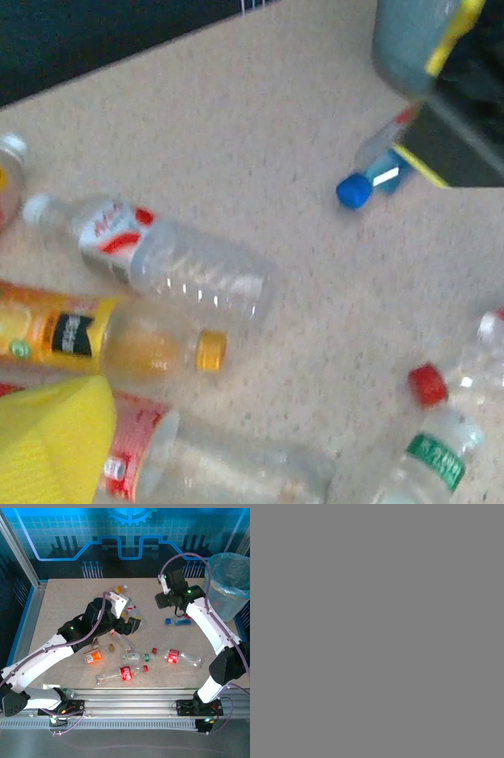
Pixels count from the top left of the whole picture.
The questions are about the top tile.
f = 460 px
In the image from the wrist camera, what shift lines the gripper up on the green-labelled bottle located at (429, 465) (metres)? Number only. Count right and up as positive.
(+0.074, -0.198)
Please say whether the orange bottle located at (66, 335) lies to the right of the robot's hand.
No.
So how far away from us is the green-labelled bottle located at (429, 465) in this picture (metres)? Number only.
0.299
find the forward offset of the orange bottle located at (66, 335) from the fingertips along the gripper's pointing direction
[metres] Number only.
0.182
